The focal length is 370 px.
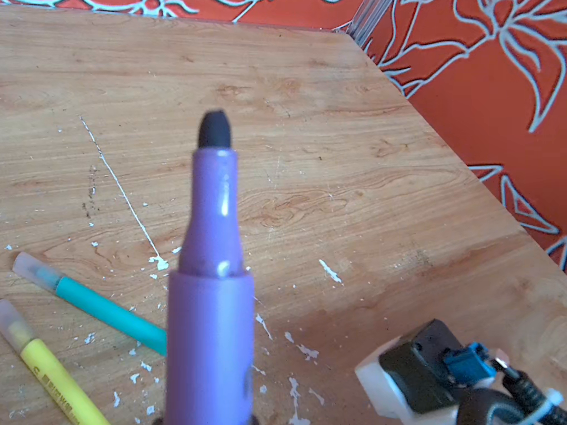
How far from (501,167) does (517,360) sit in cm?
36.4

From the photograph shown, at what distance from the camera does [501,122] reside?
0.714 metres

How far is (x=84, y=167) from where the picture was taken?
1.049ft

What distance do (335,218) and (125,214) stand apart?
23.6 centimetres

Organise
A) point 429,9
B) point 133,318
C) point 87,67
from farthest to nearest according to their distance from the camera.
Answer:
point 429,9 > point 87,67 > point 133,318

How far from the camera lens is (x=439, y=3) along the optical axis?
2.458 ft

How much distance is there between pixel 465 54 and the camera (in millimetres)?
735

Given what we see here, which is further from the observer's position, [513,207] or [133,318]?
[513,207]

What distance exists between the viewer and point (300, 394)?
30.3 cm

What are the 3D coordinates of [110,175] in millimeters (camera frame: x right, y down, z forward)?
(-164, -34, 329)

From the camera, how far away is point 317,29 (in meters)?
0.790

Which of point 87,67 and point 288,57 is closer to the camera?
point 87,67

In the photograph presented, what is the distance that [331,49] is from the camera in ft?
2.335

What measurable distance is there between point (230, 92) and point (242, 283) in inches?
18.43

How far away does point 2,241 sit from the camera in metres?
0.246

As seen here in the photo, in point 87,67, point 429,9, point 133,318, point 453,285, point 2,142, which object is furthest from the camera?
point 429,9

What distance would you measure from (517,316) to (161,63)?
508 mm

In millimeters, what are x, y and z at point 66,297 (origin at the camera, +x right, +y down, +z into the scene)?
(-156, 57, 241)

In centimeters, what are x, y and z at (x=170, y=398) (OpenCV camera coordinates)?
(-1.8, 2.9, 5.8)

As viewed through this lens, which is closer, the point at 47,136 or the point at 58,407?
the point at 58,407

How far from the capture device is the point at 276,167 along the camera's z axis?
45.3 cm

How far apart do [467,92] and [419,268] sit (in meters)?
0.406

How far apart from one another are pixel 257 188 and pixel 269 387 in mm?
195
